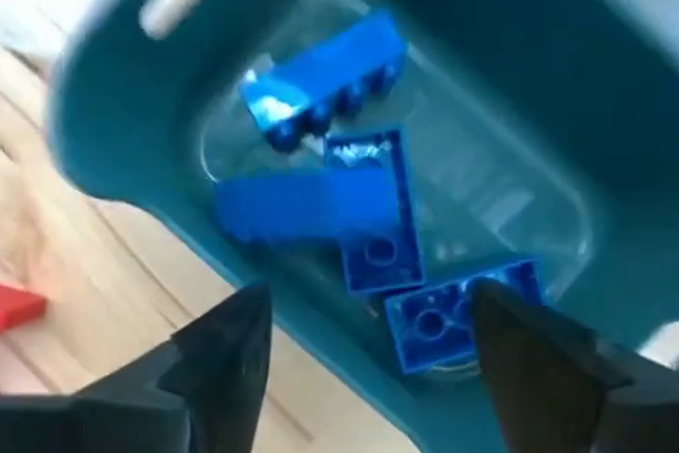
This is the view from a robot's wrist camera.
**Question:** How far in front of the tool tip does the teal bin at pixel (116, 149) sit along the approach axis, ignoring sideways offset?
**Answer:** 2.0 in.

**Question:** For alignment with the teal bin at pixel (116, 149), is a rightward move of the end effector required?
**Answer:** No.

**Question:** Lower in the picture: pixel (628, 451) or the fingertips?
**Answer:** Pixel (628, 451).

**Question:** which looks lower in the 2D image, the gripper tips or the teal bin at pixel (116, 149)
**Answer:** The gripper tips.

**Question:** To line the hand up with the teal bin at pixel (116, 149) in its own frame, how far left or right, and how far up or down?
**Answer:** 3.0 in to the left, then 1.0 in up.

